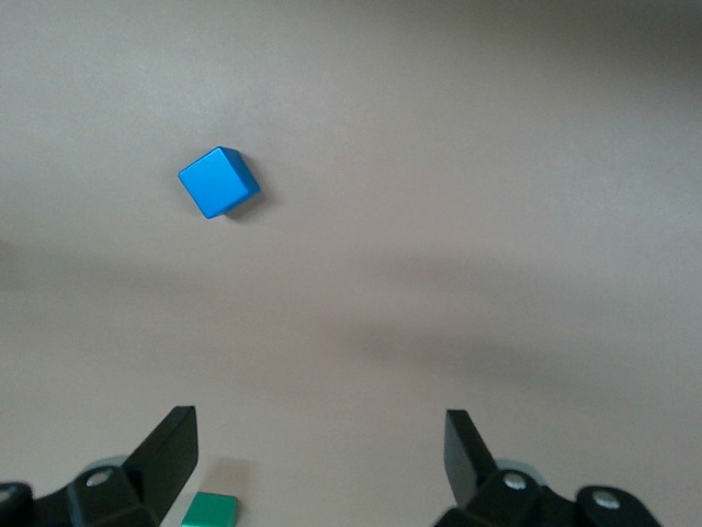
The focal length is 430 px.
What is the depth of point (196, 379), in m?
0.485
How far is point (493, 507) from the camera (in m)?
0.095
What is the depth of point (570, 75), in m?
0.418
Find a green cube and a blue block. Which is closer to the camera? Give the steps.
Green cube: at (211, 509), depth ≈ 49.3 cm
Blue block: at (221, 181), depth ≈ 39.1 cm
Depths: 39.1 < 49.3
Answer: blue block
